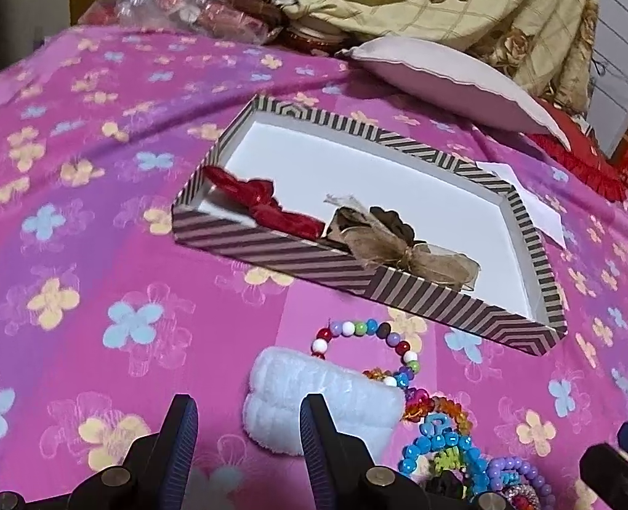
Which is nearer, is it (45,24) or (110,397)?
(110,397)

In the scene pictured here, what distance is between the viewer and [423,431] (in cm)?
21.4

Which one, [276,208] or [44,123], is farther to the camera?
[44,123]

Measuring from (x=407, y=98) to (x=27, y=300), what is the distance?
2.172 ft

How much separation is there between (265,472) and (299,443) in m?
0.030

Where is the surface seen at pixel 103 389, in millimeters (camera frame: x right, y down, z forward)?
(-119, 75, 181)

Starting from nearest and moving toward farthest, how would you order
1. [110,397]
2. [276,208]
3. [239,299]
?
[110,397]
[239,299]
[276,208]

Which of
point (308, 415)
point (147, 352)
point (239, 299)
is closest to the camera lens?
point (308, 415)

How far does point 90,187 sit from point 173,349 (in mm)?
185

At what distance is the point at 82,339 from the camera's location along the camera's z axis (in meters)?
0.198

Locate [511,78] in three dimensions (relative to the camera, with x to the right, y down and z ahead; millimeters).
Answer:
(617, -548, 951)

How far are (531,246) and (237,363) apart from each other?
12.92 inches

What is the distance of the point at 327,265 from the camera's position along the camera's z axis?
0.859 feet

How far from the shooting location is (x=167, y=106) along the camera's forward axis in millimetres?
391

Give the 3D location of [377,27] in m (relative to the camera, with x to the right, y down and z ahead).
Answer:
(0.177, -0.567, 0.815)

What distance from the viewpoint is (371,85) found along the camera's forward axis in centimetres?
64.6

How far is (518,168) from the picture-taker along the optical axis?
1.869ft

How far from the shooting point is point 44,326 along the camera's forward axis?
0.639 feet

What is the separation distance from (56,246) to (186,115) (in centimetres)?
22.6

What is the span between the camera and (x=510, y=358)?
28.1cm

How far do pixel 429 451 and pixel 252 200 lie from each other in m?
0.221

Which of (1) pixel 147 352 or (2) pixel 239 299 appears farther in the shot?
(2) pixel 239 299

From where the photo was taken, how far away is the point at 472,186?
44.1cm
